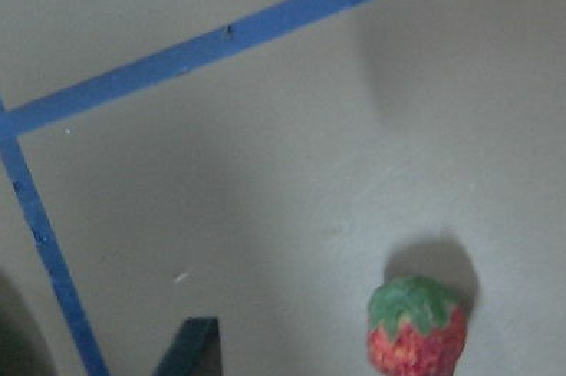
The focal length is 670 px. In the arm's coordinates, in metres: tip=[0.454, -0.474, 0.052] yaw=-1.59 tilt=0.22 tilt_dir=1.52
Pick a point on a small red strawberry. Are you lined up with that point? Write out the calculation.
Small red strawberry: pixel (418, 326)
Going straight down, the gripper lands at: (445, 254)
Gap right in the picture: about -0.007 m
Gap up in the picture: about -0.017 m
Picture right, in the arm's axes = (cos(yaw), sin(yaw)) = (cos(-1.59), sin(-1.59)) = (-0.019, -1.000)
Picture up, in the arm's axes = (-sin(yaw), cos(yaw)) = (1.000, -0.019)
Move = gap right * picture right + gap up * picture up = -0.007 * (-0.019, -1.000) + (-0.017) * (1.000, -0.019) = (-0.017, 0.007) m
Target = tip + move = (0.454, -0.474) + (-0.017, 0.007) = (0.437, -0.467) m
Length of the move = sqrt((-0.017)^2 + 0.007^2) = 0.018 m
Lined up (within 0.02 m)? 0.018 < 0.02, so yes
